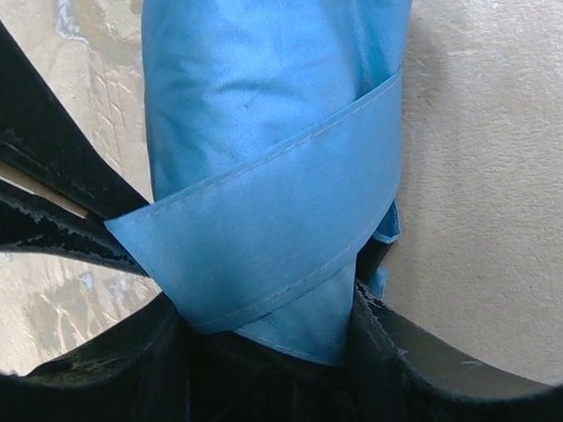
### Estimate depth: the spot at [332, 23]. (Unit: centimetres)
9.4 centimetres

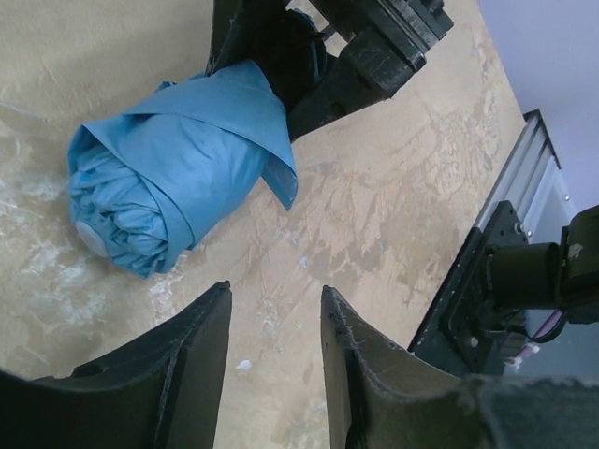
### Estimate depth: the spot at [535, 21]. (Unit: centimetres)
50.2 centimetres

